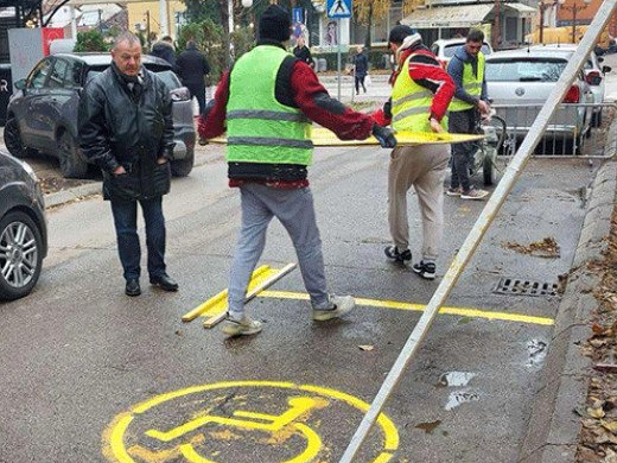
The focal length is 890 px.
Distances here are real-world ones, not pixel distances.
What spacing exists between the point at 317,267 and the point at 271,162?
85 centimetres

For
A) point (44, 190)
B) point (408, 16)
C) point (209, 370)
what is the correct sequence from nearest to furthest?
point (209, 370), point (44, 190), point (408, 16)

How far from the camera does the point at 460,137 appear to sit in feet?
19.7

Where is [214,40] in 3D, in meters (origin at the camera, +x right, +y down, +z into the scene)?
(-3.68, -7.43, 34.58)

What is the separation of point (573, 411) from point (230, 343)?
87.7 inches

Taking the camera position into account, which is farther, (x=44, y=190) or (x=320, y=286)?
(x=44, y=190)

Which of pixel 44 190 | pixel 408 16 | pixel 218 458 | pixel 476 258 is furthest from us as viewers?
pixel 408 16

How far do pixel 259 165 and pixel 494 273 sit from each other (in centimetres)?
269

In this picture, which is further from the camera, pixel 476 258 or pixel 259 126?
pixel 476 258

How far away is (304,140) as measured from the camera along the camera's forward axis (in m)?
5.51

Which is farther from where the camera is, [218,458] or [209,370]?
[209,370]

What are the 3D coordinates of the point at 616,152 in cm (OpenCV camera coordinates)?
(427, -110, 1265)

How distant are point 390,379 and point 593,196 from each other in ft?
25.4

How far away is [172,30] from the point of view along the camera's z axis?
60.2 meters

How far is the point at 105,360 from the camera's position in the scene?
5.37 m

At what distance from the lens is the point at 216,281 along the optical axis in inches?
280

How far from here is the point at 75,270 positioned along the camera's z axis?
753cm

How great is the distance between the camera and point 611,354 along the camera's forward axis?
5.03 m

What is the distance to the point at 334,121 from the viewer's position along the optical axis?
545cm

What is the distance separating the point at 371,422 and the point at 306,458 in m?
1.40

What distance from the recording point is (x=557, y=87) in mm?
2806

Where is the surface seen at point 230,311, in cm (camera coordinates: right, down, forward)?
(-50, 51, 572)

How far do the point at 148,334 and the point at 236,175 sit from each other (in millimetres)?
1225
